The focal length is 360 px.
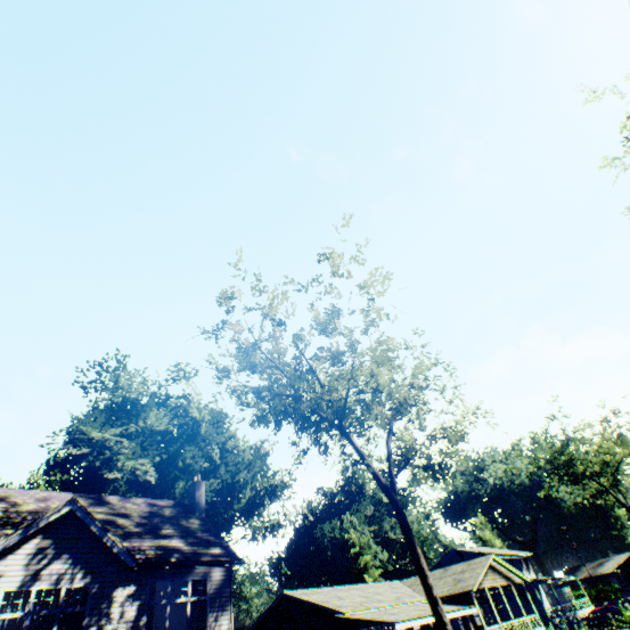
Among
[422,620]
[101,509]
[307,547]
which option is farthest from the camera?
[307,547]

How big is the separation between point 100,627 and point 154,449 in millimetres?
34864

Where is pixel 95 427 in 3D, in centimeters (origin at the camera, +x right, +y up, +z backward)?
(-2583, -1347, -4078)

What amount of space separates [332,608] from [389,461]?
12.5 m

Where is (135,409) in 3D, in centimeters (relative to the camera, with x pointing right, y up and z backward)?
(-2220, -1190, -4315)

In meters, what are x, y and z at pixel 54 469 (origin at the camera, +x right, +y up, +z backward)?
(-27.76, -16.68, -36.48)

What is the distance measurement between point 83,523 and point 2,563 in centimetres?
268

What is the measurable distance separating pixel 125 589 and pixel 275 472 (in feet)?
147

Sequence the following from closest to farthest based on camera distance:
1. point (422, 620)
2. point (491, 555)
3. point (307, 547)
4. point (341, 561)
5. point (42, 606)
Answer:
point (42, 606) → point (422, 620) → point (491, 555) → point (341, 561) → point (307, 547)

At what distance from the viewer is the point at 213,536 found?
18.7m

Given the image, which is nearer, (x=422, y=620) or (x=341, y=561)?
(x=422, y=620)

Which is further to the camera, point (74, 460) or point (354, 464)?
point (74, 460)

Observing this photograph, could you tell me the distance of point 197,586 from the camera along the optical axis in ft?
51.6

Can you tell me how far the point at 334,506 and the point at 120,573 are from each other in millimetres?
62220

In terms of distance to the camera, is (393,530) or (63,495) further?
(393,530)

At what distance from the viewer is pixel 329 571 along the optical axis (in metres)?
61.2

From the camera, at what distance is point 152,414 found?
1698 inches

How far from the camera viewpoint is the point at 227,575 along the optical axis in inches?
648

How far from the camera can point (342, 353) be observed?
837 inches

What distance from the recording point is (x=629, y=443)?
69.8m

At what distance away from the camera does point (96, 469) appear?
36.7 m

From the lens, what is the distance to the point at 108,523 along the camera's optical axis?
16515mm

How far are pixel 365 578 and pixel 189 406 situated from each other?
35.8 metres
